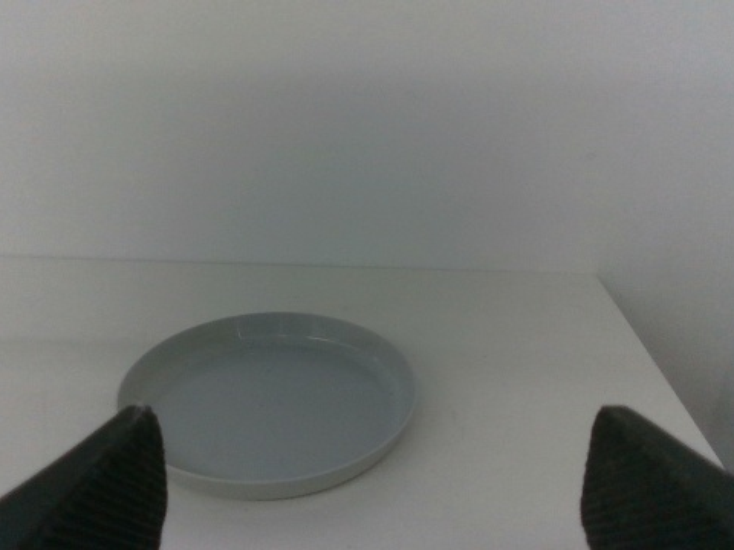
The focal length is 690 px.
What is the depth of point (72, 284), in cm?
61.1
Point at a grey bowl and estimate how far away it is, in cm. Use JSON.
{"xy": [266, 401], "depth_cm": 45.1}
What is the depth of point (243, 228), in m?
0.65
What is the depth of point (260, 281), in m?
0.63
